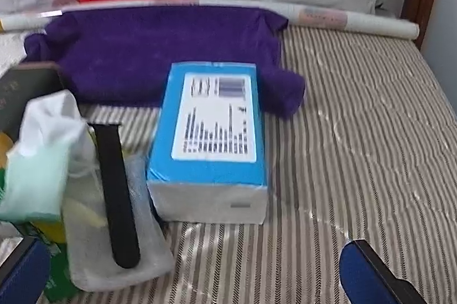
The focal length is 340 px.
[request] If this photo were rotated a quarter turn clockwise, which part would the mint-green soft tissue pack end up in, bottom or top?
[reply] Top.
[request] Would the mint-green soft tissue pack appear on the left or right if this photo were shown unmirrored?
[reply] Left.
